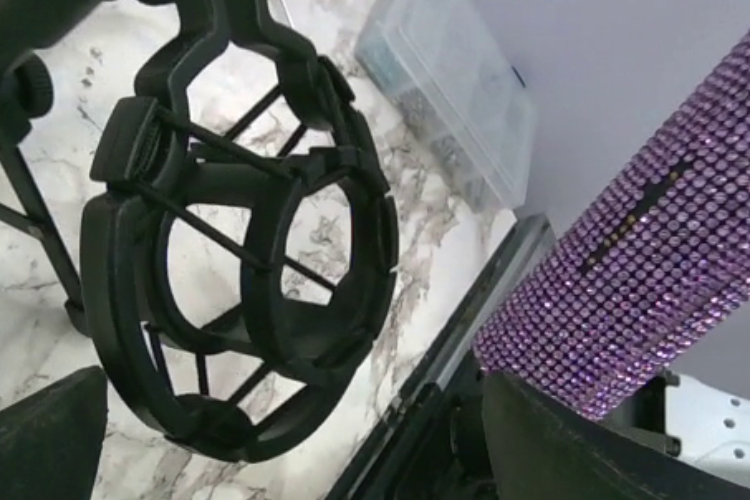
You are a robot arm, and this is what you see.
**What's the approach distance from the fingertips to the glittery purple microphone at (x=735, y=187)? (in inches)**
0.4 inches

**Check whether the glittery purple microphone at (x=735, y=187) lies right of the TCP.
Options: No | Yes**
Yes

